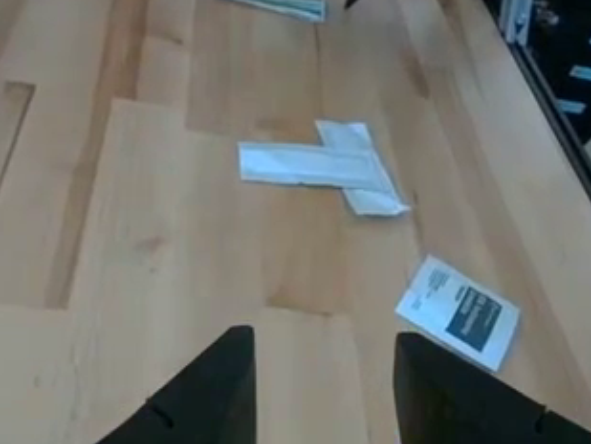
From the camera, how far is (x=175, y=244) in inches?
12.02

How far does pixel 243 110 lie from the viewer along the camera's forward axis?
39.4cm

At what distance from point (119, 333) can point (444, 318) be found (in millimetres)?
160

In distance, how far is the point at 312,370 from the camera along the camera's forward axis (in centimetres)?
27.5

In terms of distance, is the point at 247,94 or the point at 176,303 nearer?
the point at 176,303

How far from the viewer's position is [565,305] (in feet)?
1.136

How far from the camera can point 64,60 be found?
381 millimetres

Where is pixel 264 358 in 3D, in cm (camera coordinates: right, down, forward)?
(-1.4, 6.1, 27.3)

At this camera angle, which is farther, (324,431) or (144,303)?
(144,303)

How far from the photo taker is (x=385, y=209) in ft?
1.177

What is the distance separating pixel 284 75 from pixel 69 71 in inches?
5.56

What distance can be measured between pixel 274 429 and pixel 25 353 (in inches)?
4.17

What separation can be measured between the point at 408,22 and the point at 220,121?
0.785 ft

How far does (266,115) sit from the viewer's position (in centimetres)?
39.5

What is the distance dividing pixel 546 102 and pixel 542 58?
21.6 centimetres

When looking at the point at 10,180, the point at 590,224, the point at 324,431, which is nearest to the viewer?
the point at 324,431

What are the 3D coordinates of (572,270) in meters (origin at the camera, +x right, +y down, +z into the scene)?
(0.163, 0.029, 0.367)

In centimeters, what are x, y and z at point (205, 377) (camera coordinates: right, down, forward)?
(-1.2, 2.1, 8.3)

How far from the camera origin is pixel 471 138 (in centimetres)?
43.8

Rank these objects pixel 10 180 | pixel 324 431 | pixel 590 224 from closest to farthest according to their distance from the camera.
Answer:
pixel 324 431 → pixel 10 180 → pixel 590 224

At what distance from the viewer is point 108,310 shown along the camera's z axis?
26.8 centimetres

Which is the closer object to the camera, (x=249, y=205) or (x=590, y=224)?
(x=249, y=205)

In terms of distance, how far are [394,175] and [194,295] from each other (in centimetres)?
16.0
